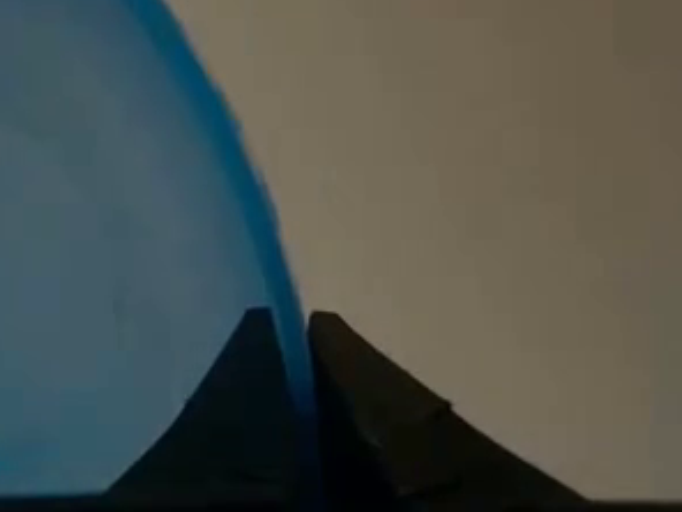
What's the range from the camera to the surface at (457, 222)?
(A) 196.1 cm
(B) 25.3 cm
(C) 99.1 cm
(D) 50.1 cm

B

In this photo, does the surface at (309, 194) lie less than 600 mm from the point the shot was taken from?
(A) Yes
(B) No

A

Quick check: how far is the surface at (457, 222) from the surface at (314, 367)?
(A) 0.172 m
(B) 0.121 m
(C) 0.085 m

A

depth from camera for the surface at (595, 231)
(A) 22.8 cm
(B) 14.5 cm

A

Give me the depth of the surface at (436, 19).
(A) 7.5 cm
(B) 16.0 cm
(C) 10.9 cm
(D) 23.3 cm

D

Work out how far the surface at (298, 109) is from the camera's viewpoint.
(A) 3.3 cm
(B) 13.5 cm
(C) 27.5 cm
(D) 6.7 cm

C

